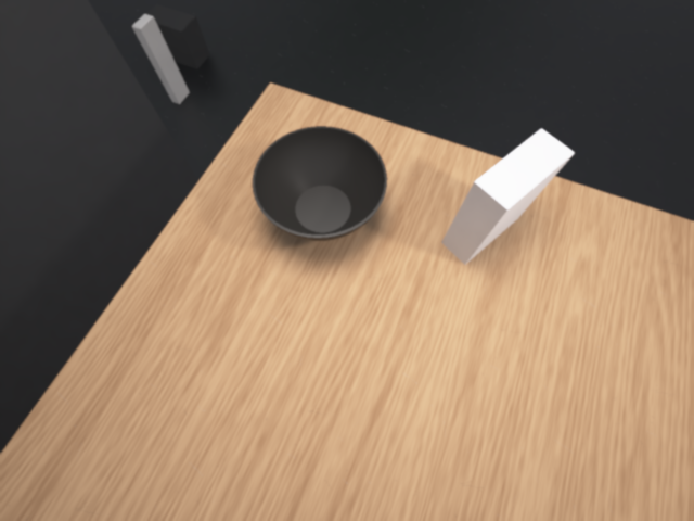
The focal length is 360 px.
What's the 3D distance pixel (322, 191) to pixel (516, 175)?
23.3 centimetres
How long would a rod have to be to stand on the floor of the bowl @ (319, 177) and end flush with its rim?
6.4 centimetres
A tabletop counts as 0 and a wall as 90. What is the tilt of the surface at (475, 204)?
90°
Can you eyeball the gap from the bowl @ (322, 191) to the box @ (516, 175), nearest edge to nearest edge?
8.0 centimetres
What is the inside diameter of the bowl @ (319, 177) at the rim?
14.5 centimetres
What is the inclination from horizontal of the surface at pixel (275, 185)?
58°
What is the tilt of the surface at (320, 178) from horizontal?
50°
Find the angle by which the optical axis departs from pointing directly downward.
24°
